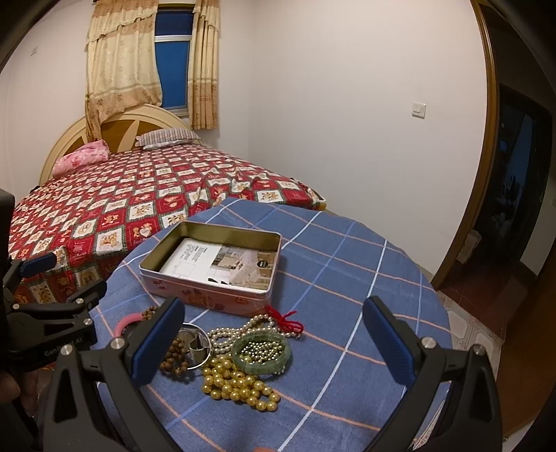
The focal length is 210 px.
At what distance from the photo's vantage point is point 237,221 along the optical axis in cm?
48.4

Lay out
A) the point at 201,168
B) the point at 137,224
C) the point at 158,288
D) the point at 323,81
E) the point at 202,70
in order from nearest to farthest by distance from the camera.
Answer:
the point at 158,288 → the point at 137,224 → the point at 201,168 → the point at 323,81 → the point at 202,70

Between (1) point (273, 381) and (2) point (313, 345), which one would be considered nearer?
(1) point (273, 381)

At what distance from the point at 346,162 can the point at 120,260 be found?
1527mm

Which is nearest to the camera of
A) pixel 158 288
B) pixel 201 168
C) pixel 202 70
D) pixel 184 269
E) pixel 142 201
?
pixel 158 288

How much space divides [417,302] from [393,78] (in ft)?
4.567

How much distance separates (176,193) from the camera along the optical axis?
2.015 ft

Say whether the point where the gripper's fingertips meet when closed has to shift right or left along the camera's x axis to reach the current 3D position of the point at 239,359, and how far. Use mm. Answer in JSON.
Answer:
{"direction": "left", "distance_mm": 33}

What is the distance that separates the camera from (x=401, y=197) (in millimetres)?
1183

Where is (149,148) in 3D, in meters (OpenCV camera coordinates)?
(-1.112, -0.809, 1.589)

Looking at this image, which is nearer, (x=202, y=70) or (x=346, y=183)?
(x=346, y=183)

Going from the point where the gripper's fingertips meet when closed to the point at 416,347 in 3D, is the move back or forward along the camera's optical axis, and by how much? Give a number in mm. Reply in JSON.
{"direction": "back", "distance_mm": 69}

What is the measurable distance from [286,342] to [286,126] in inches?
80.40

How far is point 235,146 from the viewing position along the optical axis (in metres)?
2.500

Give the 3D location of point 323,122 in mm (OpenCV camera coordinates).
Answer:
(422, -928, 1500)

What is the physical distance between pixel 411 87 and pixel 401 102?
139mm

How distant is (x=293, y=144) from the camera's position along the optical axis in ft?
6.174

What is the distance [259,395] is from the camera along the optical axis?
0.576 ft

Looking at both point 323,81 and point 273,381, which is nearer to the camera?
point 273,381

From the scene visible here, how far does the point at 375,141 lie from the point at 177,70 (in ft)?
7.139

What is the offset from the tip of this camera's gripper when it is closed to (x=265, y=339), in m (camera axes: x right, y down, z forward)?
(-0.008, 0.088, 0.110)

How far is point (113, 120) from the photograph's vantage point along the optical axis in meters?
1.473

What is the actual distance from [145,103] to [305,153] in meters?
1.755

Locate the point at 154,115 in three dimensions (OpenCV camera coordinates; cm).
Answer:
(-123.2, -128.5, 172.9)

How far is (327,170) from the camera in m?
1.643

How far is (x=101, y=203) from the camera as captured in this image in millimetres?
566

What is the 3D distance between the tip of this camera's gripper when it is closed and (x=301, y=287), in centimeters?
21.0
